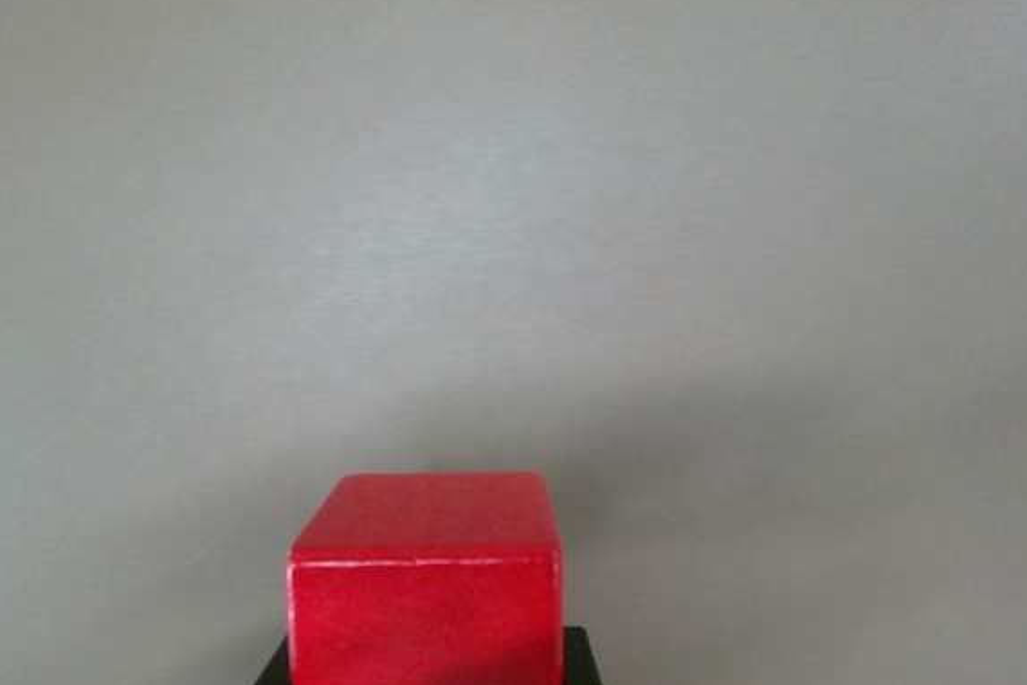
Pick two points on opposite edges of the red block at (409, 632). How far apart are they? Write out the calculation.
True size: about 4.4 cm
Edges: (289, 634), (561, 631)
Apparent size = sqrt((561 - 289)^2 + (634 - 631)^2) = 272 px
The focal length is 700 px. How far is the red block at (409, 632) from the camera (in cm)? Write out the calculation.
Depth = focal length * true size / apparent size = 700 * 4.4 / 272 = 11.3 cm
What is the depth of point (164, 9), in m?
0.22
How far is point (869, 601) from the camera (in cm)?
23.5
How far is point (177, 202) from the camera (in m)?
0.22
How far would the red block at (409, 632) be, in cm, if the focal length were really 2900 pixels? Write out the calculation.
Depth = focal length * true size / apparent size = 2900 * 4.4 / 272 = 46.9 cm
